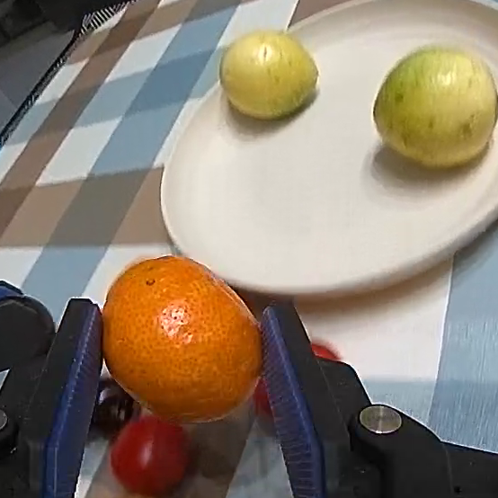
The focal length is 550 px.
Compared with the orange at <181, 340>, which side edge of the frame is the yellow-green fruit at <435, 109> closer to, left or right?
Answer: right
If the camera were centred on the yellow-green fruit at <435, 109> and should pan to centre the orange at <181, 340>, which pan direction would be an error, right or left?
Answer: right
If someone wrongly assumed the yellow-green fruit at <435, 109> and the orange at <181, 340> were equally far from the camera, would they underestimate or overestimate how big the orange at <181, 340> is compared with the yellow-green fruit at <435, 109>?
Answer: overestimate
